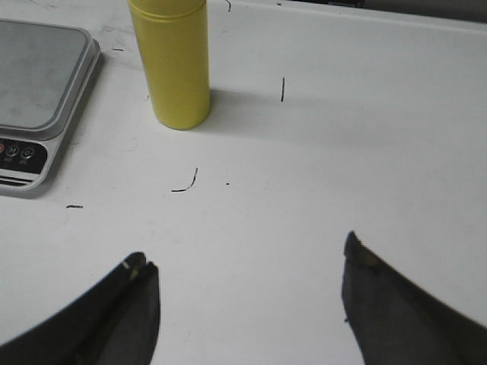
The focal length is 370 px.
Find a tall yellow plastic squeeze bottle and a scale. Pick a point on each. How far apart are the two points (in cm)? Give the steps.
Tall yellow plastic squeeze bottle: at (170, 26), depth ≈ 29.8 cm
Scale: at (48, 61), depth ≈ 40.1 cm
Gap across the image ≈ 14.9 cm
Depth gap = 40.1 - 29.8 = 10.3 cm
Distance = sqrt(gap across the image^2 + depth gap^2) = sqrt(14.9^2 + 10.3^2) = 18.1 cm
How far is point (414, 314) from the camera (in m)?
0.075
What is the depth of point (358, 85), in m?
0.464
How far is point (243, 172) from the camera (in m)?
0.393
